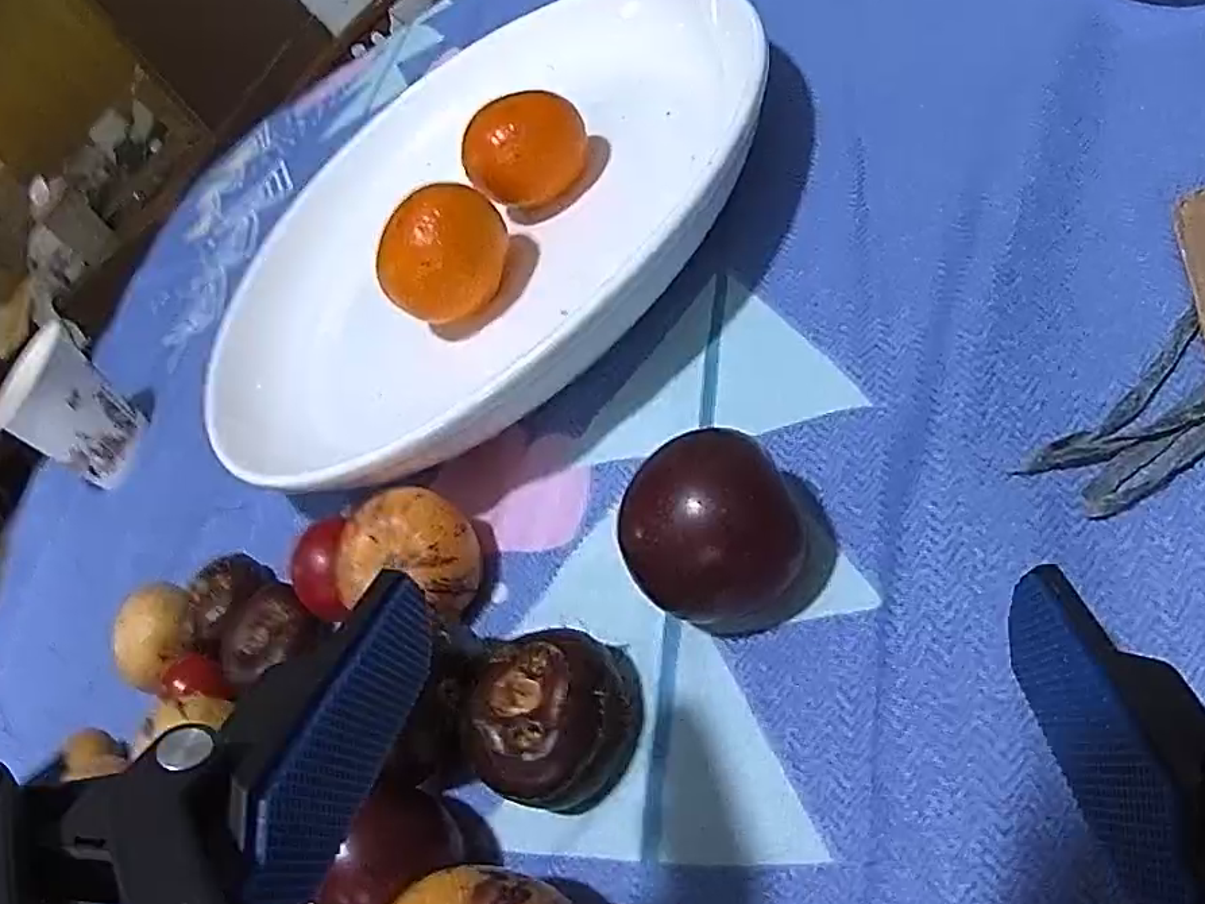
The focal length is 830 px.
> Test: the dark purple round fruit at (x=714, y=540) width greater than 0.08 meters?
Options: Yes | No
No
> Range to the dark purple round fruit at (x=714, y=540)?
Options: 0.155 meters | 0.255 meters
0.155 meters
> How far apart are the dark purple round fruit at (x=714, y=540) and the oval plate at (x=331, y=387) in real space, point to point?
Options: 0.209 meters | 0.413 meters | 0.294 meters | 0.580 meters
0.209 meters
